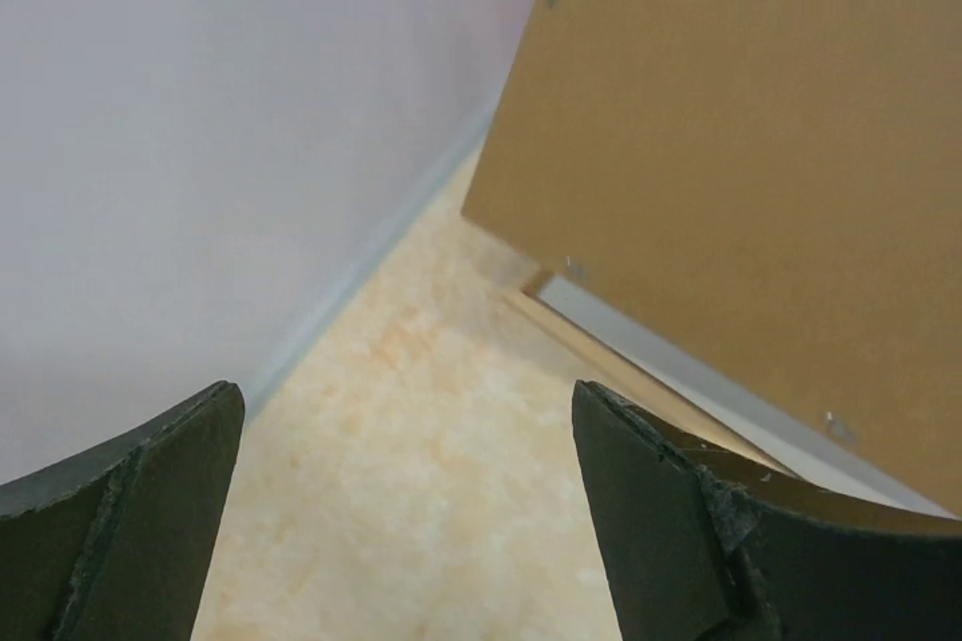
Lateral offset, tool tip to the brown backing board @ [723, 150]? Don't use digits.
nineteen centimetres right
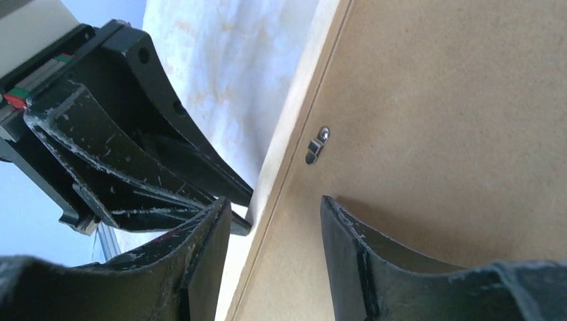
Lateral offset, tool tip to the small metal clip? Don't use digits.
two centimetres right
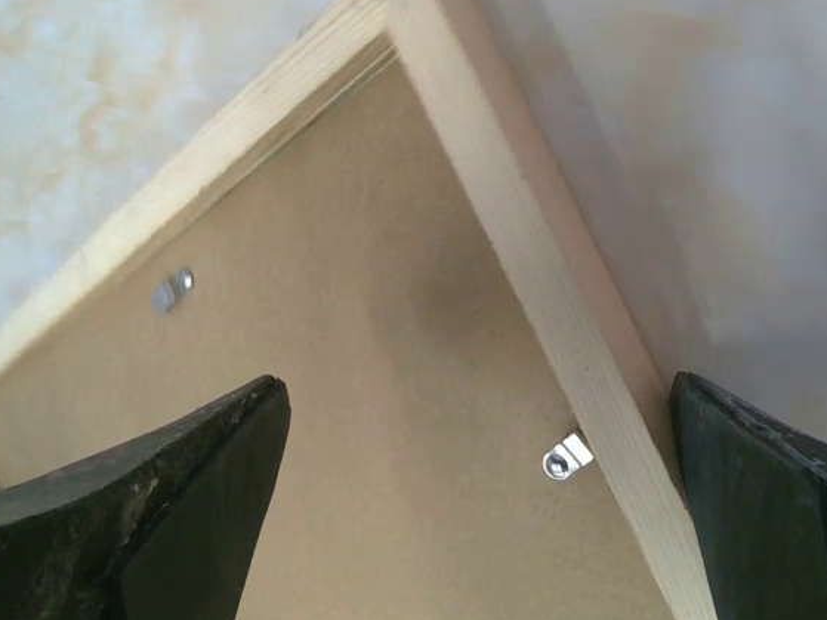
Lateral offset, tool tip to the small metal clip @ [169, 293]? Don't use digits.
eleven centimetres left
